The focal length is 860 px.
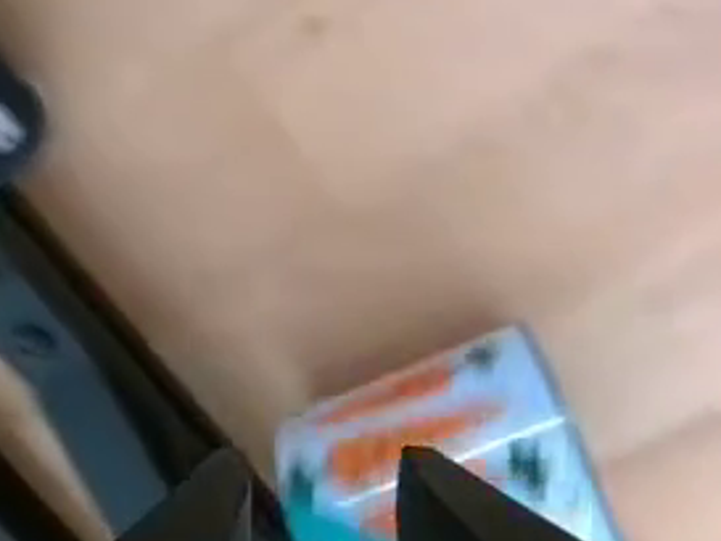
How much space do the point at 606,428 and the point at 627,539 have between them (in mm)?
41

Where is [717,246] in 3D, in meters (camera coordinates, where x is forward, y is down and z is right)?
(0.220, -0.005, 0.084)

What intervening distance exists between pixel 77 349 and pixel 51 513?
6.6 cm

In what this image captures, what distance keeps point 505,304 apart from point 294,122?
0.231 ft

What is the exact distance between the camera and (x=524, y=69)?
19.7 centimetres

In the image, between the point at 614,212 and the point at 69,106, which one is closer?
the point at 69,106

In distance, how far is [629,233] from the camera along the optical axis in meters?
0.216

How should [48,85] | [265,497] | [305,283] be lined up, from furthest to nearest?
[265,497] > [305,283] > [48,85]

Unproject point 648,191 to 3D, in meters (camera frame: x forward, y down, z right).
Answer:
(0.212, -0.018, 0.066)

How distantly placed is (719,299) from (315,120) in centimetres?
11.1

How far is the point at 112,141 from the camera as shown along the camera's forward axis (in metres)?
0.194

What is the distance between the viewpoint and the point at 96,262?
8.08 inches

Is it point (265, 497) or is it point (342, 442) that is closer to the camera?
point (342, 442)

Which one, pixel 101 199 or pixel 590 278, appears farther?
pixel 590 278

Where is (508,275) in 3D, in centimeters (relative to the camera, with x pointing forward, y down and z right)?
(21.8, 0.2, 3.5)

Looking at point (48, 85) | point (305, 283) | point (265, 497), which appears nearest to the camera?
point (48, 85)

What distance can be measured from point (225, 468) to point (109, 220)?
0.393 ft

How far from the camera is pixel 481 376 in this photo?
206 millimetres

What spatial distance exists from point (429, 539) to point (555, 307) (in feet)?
0.457

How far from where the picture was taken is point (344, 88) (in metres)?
0.194

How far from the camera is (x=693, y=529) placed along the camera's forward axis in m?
0.257

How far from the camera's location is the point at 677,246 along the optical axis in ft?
0.717

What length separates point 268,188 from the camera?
0.664 feet
